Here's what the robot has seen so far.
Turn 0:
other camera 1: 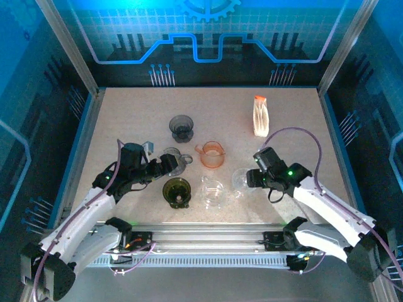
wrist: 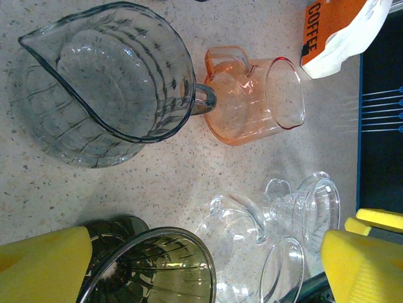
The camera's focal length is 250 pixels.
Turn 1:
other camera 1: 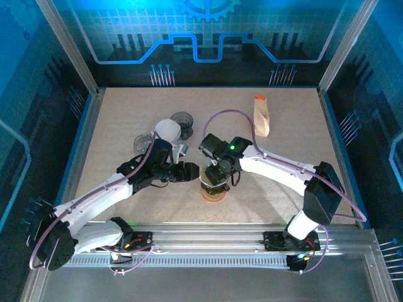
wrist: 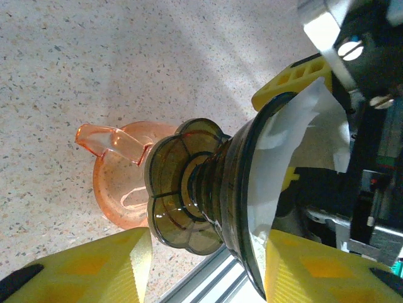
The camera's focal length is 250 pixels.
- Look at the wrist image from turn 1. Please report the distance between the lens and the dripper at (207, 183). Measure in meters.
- 0.132 meters
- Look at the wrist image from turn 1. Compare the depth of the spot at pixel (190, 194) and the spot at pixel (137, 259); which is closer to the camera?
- the spot at pixel (137, 259)
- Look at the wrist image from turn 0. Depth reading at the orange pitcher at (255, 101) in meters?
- 0.243 meters
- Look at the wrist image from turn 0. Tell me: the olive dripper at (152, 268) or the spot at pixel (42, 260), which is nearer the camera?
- the spot at pixel (42, 260)
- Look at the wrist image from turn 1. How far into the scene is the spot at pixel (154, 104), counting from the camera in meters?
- 0.259 meters
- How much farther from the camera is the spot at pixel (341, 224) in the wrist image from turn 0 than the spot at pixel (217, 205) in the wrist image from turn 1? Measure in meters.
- 0.473 meters
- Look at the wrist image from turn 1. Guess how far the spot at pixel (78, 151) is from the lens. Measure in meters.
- 0.205 meters
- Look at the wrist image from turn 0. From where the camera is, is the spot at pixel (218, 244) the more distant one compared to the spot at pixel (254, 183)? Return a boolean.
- false
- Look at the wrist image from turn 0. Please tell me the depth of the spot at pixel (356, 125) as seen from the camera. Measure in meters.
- 0.675 meters
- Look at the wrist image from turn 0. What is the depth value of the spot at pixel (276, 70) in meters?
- 0.245 meters
